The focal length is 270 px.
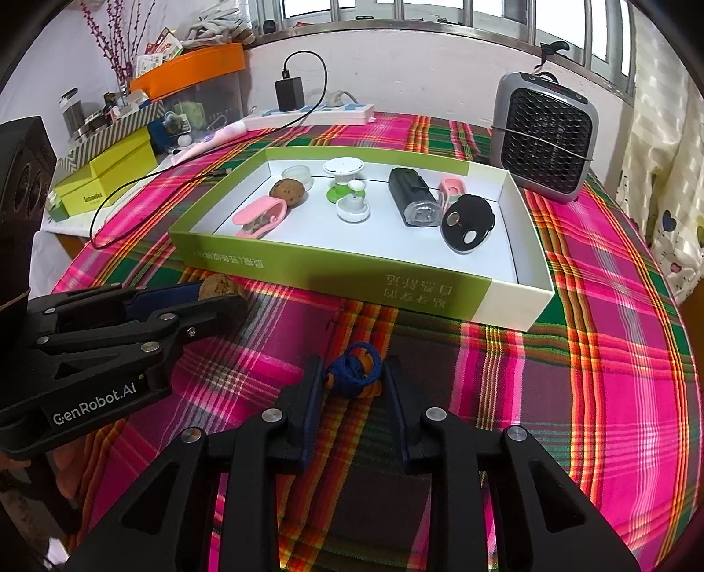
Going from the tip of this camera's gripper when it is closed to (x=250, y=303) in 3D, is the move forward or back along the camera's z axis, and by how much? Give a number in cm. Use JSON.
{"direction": "forward", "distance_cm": 2.8}

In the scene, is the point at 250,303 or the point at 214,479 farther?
the point at 250,303

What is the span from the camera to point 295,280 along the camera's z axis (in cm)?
15.3

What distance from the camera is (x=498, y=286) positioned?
11.2cm

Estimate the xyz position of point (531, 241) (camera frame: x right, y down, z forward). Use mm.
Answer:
(113, -33, 139)

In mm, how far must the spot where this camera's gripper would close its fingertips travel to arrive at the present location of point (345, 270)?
49

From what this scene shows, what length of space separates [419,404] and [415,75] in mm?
598

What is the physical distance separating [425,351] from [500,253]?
3.89 inches

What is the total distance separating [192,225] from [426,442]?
0.659 feet

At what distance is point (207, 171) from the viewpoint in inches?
12.07

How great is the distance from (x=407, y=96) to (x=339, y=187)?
0.43 m

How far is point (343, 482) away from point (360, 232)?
0.16m

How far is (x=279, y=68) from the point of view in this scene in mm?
455

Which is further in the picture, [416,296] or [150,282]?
[150,282]

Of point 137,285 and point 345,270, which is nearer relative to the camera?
point 345,270

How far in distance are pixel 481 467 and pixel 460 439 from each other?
0.01m

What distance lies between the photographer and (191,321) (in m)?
0.10

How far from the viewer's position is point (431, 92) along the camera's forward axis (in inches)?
16.78

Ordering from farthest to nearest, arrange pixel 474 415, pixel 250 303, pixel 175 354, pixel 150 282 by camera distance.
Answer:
1. pixel 150 282
2. pixel 250 303
3. pixel 474 415
4. pixel 175 354

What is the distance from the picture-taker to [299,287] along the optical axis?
15.7cm

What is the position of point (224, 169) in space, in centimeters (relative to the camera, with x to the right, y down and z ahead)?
(-15.4, -15.5, 28.2)

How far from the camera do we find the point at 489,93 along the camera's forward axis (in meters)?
0.38

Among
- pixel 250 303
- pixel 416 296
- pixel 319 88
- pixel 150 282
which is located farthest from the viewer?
pixel 319 88

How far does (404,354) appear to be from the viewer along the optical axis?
13.1cm

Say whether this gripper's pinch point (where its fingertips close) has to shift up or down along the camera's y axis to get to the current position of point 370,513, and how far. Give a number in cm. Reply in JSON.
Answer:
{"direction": "down", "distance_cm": 5.3}

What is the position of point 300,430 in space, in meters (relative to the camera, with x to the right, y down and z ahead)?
(-0.015, 0.040, 0.072)

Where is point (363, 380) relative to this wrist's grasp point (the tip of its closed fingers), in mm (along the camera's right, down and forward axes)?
(4, -3, -25)
